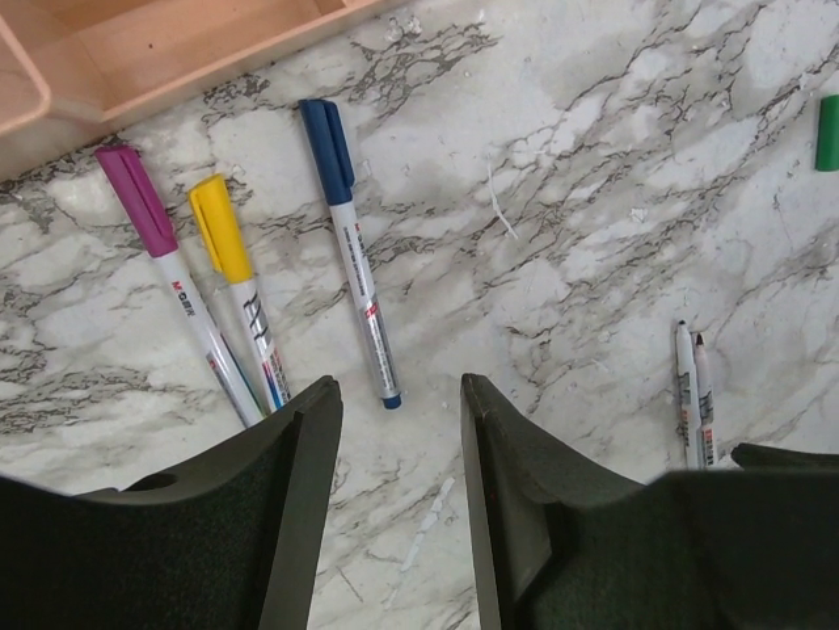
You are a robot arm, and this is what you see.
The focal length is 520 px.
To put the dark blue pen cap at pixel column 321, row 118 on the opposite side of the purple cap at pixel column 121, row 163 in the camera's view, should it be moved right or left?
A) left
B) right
A) left
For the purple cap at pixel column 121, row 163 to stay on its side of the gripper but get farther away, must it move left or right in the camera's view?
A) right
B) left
B) left
